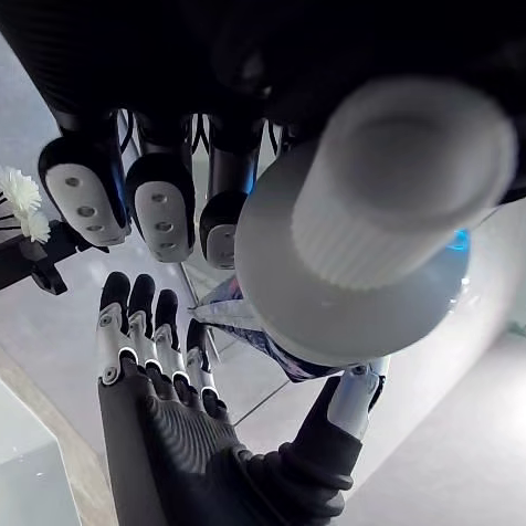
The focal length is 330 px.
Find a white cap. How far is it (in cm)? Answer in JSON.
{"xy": [416, 155], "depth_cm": 4.5}
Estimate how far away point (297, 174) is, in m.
0.068
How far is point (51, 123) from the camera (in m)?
0.412
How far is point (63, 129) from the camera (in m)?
0.085
